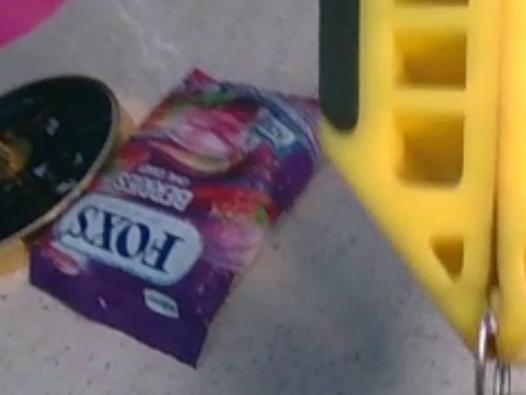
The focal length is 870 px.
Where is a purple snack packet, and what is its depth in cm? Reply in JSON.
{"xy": [148, 255], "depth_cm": 42.8}
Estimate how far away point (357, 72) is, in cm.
11.8
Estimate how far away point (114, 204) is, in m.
0.450
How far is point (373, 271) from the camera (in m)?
0.412
